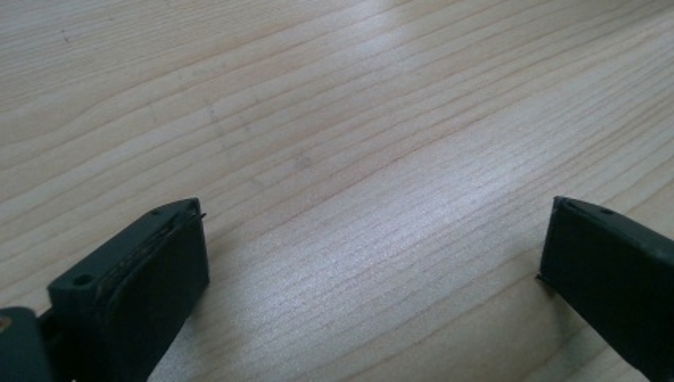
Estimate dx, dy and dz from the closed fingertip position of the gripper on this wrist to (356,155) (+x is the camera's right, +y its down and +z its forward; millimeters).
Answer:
(-3, -19, 1)

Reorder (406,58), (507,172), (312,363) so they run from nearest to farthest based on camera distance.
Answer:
(312,363), (507,172), (406,58)

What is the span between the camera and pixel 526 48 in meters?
0.135

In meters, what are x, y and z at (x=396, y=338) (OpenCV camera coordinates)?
(0.015, 0.038, 0.090)

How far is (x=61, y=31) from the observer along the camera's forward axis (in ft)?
0.466

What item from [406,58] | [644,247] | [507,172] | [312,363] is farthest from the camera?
[406,58]

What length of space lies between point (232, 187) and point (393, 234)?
5.2cm

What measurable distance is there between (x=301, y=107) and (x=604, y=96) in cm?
11.0

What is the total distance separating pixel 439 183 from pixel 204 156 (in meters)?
0.077

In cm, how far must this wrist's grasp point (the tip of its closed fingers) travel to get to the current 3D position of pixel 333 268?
2.4

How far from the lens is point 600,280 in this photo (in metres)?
0.071

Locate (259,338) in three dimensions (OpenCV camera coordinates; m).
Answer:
(-0.020, 0.039, 0.090)

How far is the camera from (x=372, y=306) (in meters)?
0.093

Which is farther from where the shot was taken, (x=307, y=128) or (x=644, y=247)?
(x=307, y=128)

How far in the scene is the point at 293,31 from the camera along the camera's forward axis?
0.461 feet

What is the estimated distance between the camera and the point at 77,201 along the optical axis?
0.108 metres

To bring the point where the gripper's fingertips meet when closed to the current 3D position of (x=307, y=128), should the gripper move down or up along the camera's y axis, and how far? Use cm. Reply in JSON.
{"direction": "up", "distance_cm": 2.9}

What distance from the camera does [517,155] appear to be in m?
0.113

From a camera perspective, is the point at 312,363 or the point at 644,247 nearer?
the point at 644,247

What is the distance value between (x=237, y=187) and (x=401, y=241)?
54 millimetres

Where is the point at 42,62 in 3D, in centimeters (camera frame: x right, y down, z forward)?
(-11.6, -5.0, 13.4)

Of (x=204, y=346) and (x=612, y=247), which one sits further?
(x=204, y=346)

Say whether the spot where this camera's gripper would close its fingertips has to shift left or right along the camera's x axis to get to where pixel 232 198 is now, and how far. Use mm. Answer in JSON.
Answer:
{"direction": "left", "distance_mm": 42}

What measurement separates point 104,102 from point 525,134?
0.150m

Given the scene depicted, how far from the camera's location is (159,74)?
0.131m

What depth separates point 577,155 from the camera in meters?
0.113

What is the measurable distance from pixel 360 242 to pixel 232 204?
0.041 metres
